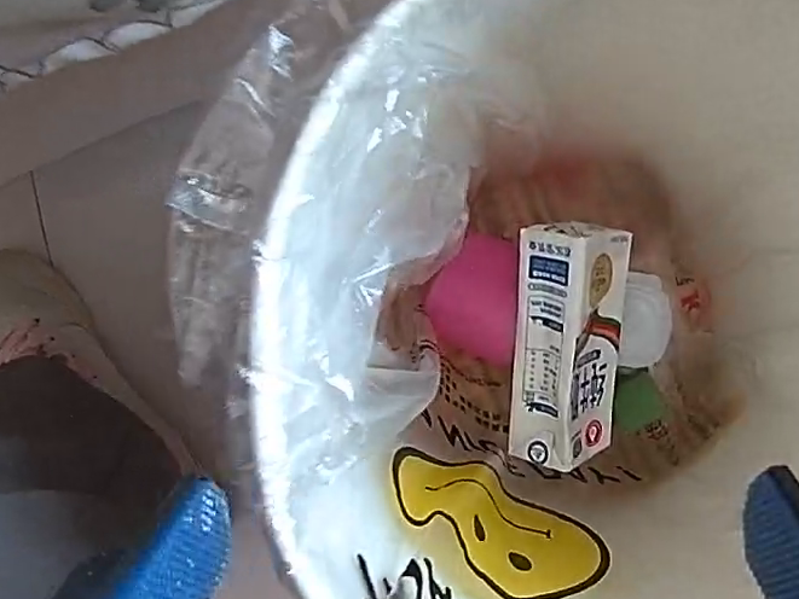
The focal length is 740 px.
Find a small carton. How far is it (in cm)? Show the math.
Position in the image: (567, 266)
Opposite edges: (551, 470), (576, 223)
Span in pixels = sqrt((576 - 551)**2 + (470 - 223)**2) = 248 px
Physical span ~ 12.1 cm
Depth = focal length * physical span / span in pixels = 740 * 12.1 / 248 = 36.1 cm
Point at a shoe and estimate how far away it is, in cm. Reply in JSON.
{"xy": [16, 304], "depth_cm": 39.2}
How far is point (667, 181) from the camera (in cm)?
39.4
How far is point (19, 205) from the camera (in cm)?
41.3
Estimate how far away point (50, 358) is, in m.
0.363
